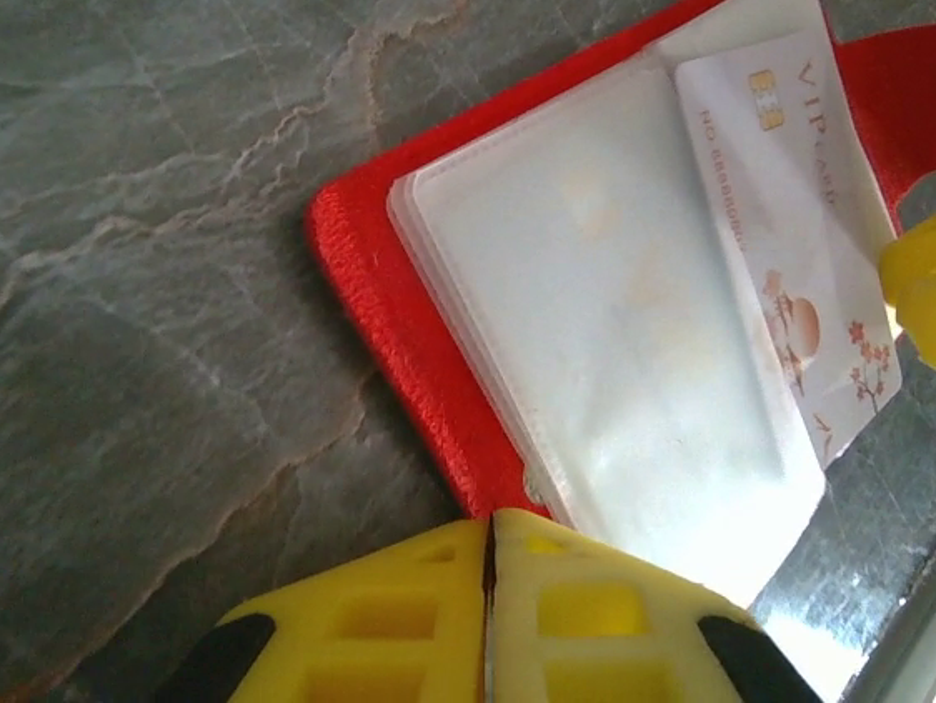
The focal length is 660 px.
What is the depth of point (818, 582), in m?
0.152
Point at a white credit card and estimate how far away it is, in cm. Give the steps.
Pixel: (765, 107)
Endpoints: (747, 47), (860, 429)
Size in the image = sqrt((860 - 747)**2 + (429 - 47)**2) = 398 px
True size ~ 8.7 cm
Depth = focal length * true size / size in the image = 660 * 8.7 / 398 = 14.4 cm
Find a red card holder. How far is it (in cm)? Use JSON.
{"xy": [935, 90], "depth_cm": 17.5}
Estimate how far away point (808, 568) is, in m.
0.150
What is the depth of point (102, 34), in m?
0.077
